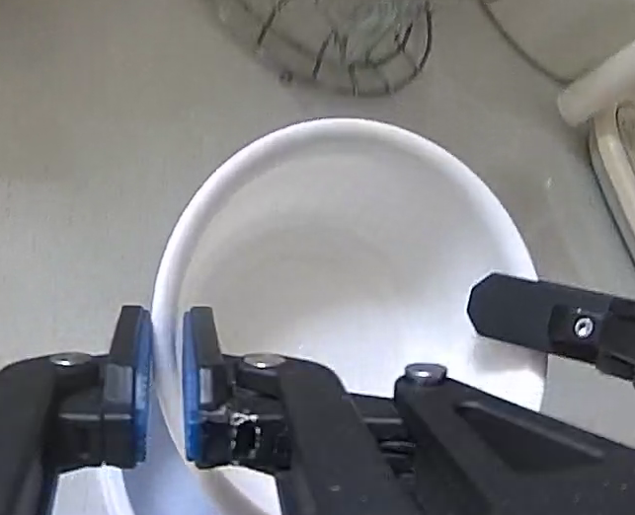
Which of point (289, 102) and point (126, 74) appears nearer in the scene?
point (126, 74)

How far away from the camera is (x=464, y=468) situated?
8.1 centimetres

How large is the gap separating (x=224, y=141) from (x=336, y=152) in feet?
0.523

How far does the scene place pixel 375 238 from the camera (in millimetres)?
218

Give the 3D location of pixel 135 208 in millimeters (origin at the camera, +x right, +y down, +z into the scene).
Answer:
(-77, -20, 311)

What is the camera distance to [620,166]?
475 millimetres

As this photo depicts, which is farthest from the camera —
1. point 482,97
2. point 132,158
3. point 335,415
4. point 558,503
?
point 482,97

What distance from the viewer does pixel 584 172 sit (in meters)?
0.506

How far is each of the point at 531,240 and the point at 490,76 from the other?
0.118 meters

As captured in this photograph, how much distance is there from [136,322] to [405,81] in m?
0.322

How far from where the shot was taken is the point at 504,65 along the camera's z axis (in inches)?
19.68

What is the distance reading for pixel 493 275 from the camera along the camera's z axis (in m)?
0.208

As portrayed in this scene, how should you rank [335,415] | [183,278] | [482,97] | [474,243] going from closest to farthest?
[335,415] < [183,278] < [474,243] < [482,97]

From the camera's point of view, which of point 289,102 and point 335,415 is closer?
point 335,415

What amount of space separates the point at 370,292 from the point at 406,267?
13 mm

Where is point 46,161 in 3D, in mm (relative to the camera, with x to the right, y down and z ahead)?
(-112, -39, 295)

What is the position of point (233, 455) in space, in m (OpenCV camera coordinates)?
(-0.012, 0.030, 0.111)

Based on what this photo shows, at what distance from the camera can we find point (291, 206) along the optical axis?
0.670 feet

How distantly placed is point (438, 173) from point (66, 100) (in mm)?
183

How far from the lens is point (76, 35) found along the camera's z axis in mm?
324

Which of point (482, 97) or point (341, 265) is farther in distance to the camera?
point (482, 97)

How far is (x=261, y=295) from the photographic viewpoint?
21.1 cm

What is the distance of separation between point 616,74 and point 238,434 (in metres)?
0.414
